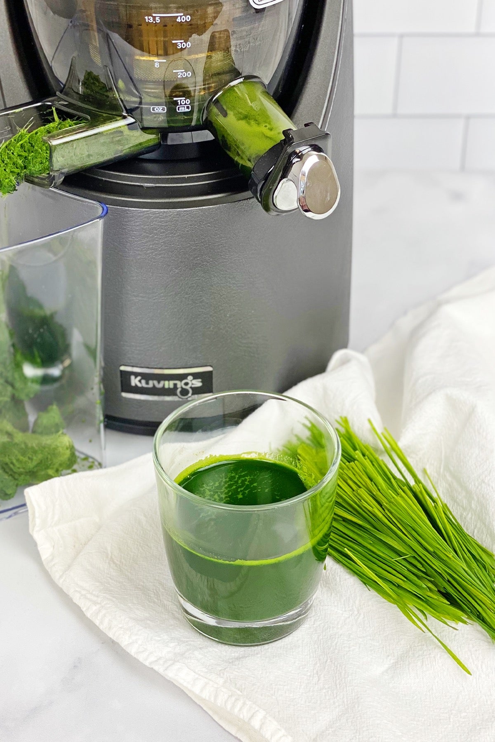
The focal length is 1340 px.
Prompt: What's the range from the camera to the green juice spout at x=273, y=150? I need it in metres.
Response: 0.588

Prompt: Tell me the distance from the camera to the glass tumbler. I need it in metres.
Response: 0.552

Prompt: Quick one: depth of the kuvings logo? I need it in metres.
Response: 0.674

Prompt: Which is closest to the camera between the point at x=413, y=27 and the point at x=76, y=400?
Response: point at x=76, y=400

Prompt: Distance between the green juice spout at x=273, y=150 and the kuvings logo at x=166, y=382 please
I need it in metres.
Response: 0.144

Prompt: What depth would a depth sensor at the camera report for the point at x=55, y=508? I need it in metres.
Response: 0.632

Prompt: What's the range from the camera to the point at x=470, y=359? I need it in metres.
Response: 0.712

